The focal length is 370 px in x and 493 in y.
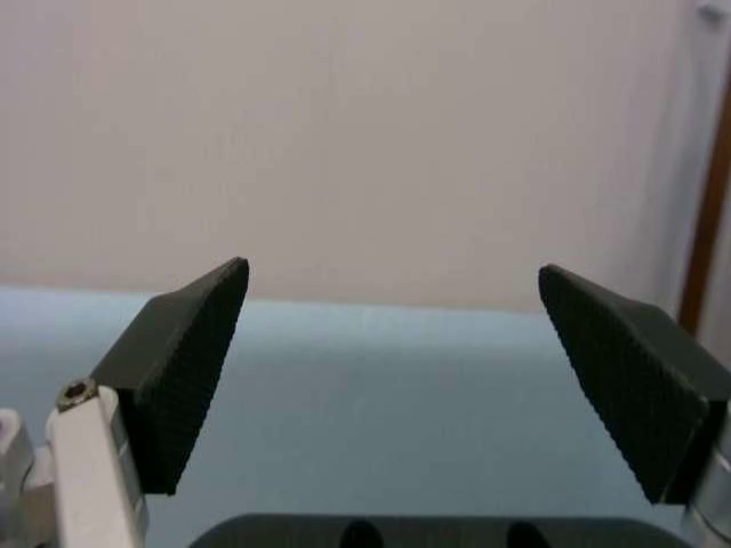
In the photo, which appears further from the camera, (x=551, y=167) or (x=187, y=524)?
(x=551, y=167)

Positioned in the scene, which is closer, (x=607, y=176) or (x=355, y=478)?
(x=355, y=478)

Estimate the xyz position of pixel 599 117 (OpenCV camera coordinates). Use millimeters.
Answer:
(475, -239, 733)

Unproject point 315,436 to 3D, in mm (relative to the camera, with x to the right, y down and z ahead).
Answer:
(-67, 176, 542)

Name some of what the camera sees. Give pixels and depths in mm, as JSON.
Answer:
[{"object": "pale blue backrest", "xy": [377, 389], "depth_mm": 556}]

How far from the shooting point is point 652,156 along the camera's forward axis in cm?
76.2

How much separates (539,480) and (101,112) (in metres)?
0.906

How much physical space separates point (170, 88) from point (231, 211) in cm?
18.7

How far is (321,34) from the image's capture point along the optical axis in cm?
63.7

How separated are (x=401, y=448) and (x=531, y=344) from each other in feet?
0.874

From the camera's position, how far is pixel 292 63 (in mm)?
644

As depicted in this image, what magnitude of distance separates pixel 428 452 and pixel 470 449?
3.00 inches

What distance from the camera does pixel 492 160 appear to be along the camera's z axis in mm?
717

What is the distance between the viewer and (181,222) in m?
0.683

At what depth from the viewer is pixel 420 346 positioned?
0.594m

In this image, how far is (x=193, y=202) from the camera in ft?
2.226

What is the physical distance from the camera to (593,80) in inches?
28.27
